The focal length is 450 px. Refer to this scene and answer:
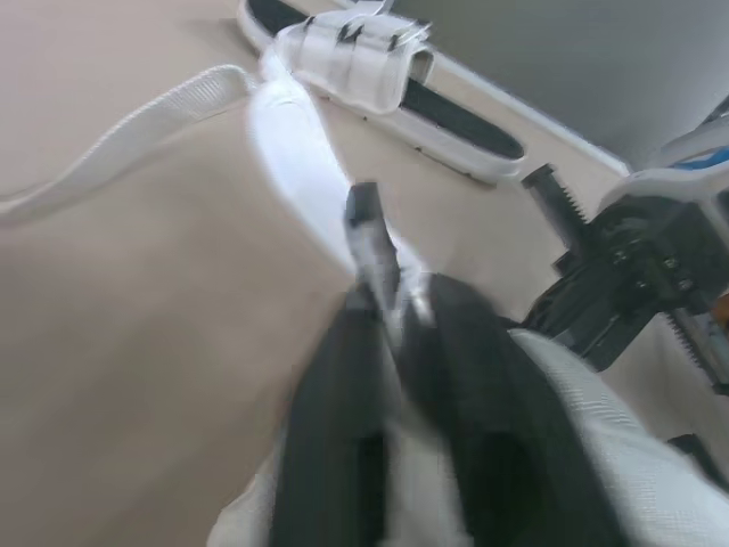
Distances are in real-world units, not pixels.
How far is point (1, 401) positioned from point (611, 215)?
0.736 feet

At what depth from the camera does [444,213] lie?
306mm

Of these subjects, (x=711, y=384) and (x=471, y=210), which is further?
(x=471, y=210)

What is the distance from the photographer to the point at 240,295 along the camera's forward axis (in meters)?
0.182

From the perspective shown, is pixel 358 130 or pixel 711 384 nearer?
pixel 711 384

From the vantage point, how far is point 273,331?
0.174 meters

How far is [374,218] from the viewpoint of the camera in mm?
87

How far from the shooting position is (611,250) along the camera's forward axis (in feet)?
0.605

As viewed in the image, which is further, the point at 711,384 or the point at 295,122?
the point at 711,384

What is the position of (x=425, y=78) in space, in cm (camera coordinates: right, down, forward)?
(5.2, -17.3, 39.3)

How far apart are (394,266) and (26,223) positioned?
6.10 inches

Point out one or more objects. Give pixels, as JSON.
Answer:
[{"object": "white strap", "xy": [303, 149]}]

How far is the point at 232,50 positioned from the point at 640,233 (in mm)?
318

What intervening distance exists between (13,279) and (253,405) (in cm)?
9.0

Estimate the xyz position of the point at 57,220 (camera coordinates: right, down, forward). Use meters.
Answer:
(-0.119, -0.021, 0.171)

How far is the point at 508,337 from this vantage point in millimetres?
75

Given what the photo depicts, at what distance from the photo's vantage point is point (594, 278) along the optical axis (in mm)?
181

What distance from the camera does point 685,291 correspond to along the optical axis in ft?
0.561
